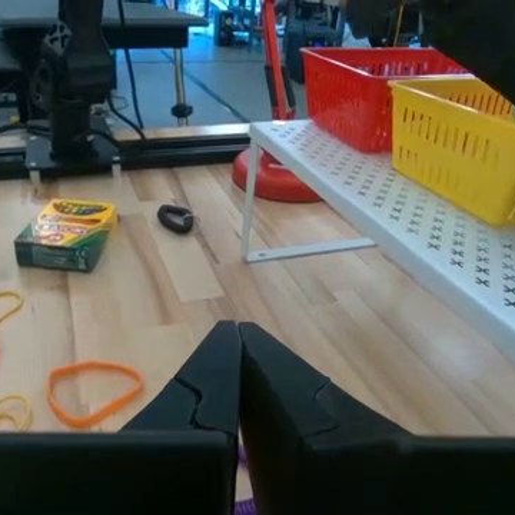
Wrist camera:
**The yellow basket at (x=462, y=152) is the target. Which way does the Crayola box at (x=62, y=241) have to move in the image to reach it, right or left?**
right

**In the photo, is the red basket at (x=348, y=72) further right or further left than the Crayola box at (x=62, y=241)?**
right

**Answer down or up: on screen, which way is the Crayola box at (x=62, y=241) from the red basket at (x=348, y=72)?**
down

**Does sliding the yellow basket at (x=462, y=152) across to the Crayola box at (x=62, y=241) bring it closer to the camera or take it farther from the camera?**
farther

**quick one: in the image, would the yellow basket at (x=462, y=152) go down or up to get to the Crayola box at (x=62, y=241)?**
down

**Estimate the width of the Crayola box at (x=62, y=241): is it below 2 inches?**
no

